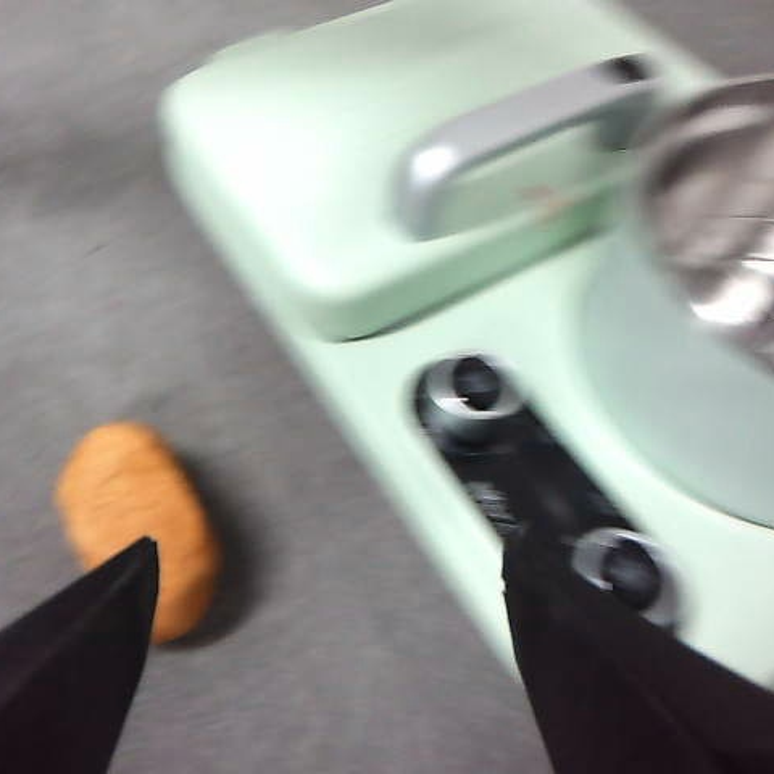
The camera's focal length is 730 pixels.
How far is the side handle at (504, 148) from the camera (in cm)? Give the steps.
True size ≈ 12.1 cm
Opposite edges: (396, 199), (655, 79)
Size in pixels = sqrt((655 - 396)^2 + (199 - 79)^2) = 285 px
Distance = focal length * true size / size in pixels = 730 * 12.1 / 285 = 31.0 cm
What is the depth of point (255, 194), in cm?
31.9
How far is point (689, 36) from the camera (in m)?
0.527
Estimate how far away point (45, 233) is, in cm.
41.2
